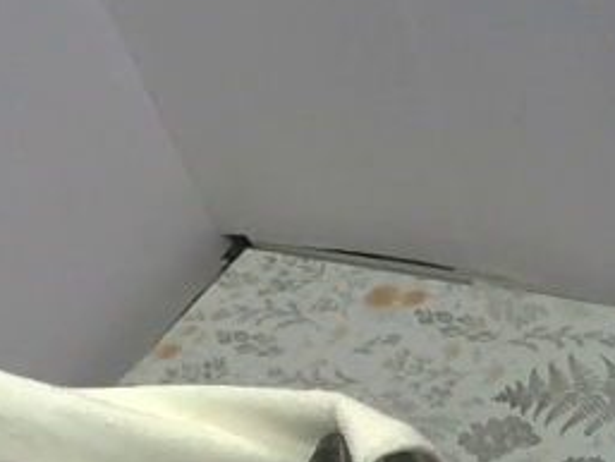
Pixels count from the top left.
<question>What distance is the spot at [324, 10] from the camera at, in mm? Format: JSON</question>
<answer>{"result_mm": 928}</answer>
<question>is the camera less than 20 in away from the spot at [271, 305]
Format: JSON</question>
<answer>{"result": false}</answer>
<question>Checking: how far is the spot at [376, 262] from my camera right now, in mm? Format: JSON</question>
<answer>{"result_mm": 1097}</answer>
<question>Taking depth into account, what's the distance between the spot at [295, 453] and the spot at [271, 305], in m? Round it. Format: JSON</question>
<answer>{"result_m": 0.94}</answer>
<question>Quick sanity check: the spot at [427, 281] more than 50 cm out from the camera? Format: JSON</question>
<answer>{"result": true}</answer>
